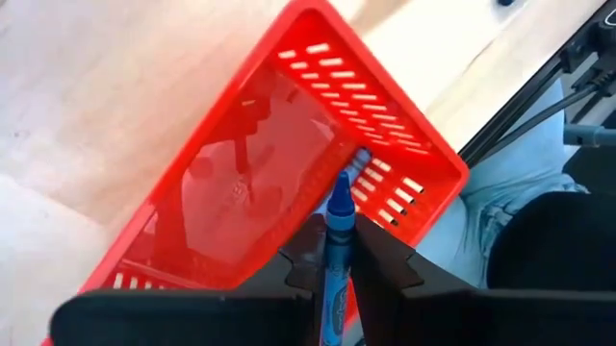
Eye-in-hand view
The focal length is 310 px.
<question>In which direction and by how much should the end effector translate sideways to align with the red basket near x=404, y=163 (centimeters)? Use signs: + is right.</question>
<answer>3.9</answer>
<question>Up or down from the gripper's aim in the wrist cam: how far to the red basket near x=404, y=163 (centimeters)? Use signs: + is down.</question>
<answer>-0.5</answer>
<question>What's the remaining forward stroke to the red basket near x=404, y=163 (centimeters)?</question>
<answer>5.9</answer>
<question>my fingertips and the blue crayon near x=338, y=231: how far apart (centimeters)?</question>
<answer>1.8</answer>
